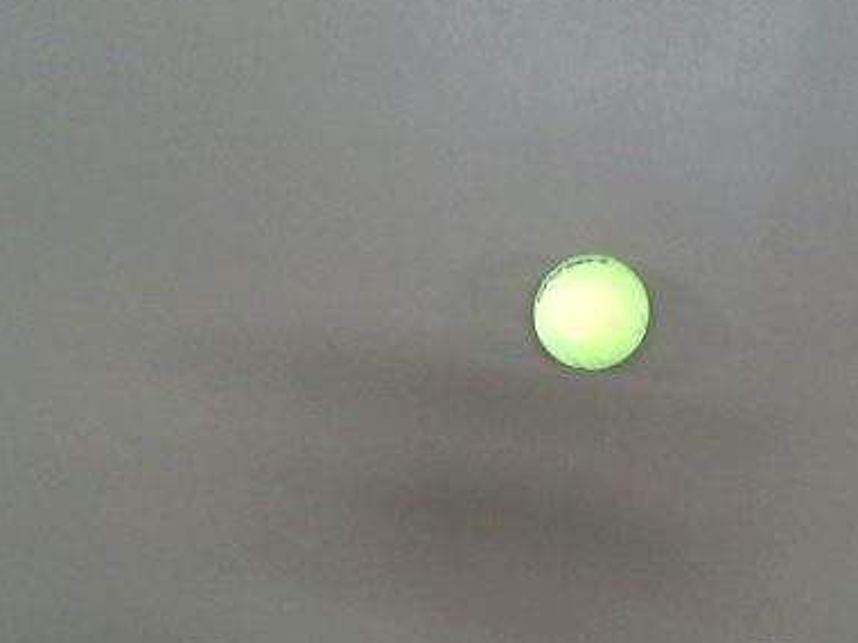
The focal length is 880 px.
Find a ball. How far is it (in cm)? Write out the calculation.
Location: (592, 312)
Edges: (531, 313), (649, 313)
Size in the image = 649 - 531 = 118 px
Physical size ≈ 7.1 cm
Depth = focal length × physical size / size in the image = 880 × 7.1 / 118 = 52.9 cm
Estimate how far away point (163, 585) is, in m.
0.59
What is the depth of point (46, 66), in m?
0.52
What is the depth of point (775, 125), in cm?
52.2
